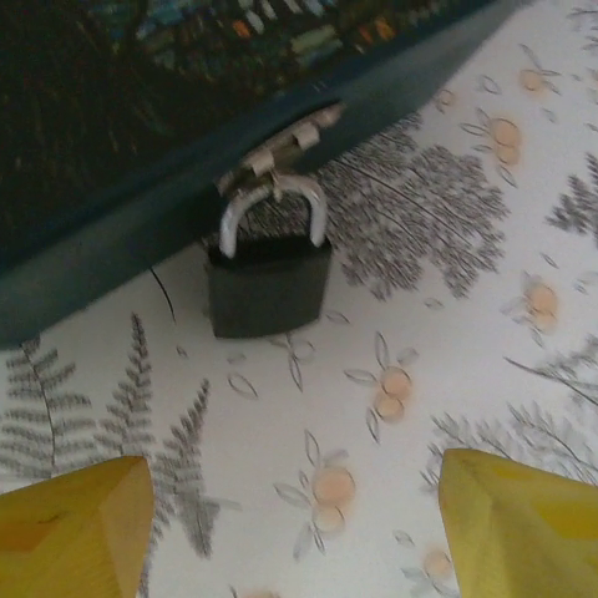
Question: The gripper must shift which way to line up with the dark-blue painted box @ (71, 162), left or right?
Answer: left

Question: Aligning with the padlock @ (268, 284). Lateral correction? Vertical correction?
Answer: left by 0.3 inches / up by 0.9 inches

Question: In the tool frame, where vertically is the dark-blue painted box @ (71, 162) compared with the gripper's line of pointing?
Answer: up by 2.3 inches

